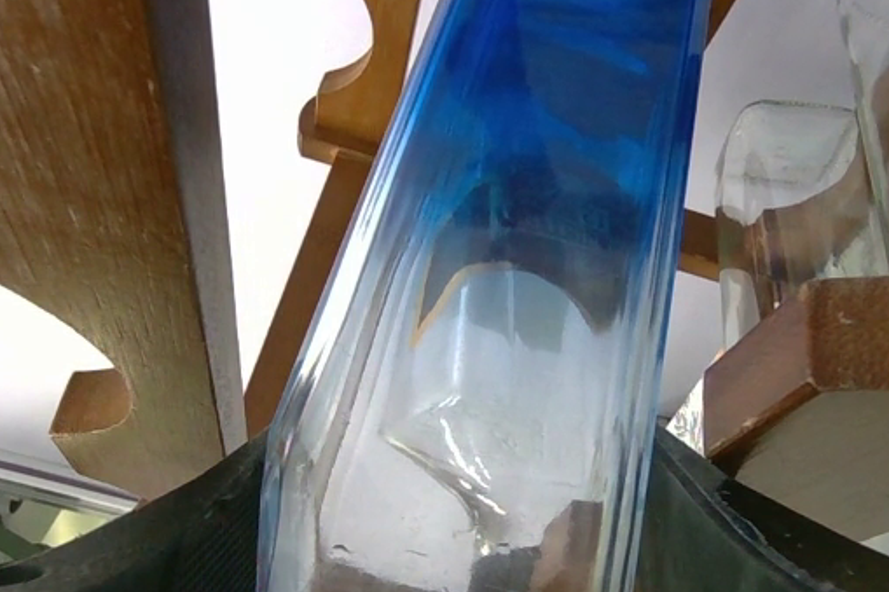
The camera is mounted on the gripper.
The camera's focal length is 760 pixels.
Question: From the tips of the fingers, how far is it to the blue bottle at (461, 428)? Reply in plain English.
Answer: That's about 1.3 inches.

